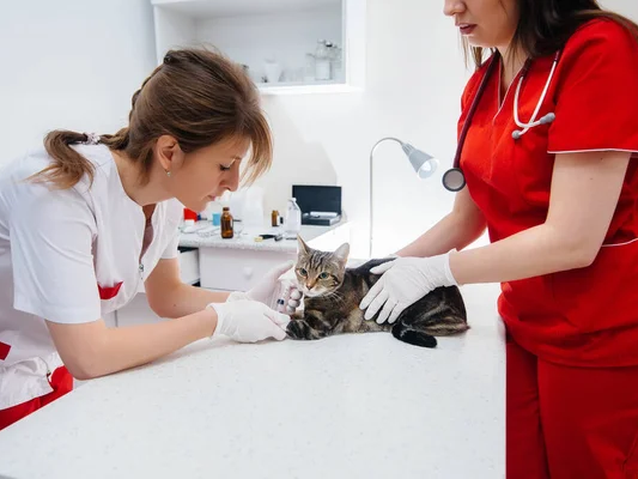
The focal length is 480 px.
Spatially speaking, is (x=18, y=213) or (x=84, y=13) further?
(x=84, y=13)

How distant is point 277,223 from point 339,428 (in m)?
1.97

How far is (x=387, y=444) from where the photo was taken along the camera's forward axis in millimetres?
620

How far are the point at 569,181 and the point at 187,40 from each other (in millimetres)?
2458

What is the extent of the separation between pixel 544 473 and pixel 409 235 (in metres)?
1.65

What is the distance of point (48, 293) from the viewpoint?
2.59 feet

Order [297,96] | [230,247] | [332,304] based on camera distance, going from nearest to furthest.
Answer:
[332,304], [230,247], [297,96]

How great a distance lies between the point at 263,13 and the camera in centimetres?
261

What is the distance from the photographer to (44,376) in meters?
1.07

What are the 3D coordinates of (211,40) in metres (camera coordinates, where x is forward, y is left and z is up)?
(2.76, 0.62, 1.15)

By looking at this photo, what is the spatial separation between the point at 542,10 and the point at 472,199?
1.48ft

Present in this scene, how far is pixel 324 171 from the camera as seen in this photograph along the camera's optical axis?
2.67m

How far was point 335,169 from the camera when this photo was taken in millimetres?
2650

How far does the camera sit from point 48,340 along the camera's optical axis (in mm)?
1012

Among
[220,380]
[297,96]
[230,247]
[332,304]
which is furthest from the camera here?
[297,96]

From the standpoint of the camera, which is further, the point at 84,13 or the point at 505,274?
the point at 84,13

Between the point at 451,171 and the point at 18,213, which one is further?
the point at 451,171

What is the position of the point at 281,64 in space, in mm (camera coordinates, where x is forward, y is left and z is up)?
(2638, 206, 970)

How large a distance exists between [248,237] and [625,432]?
1680mm

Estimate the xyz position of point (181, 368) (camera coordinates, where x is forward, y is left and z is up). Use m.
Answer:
(0.84, 0.24, -0.23)

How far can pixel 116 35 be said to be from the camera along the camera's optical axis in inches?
97.1

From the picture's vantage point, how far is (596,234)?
2.73 ft

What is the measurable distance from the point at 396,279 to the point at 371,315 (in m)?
0.09
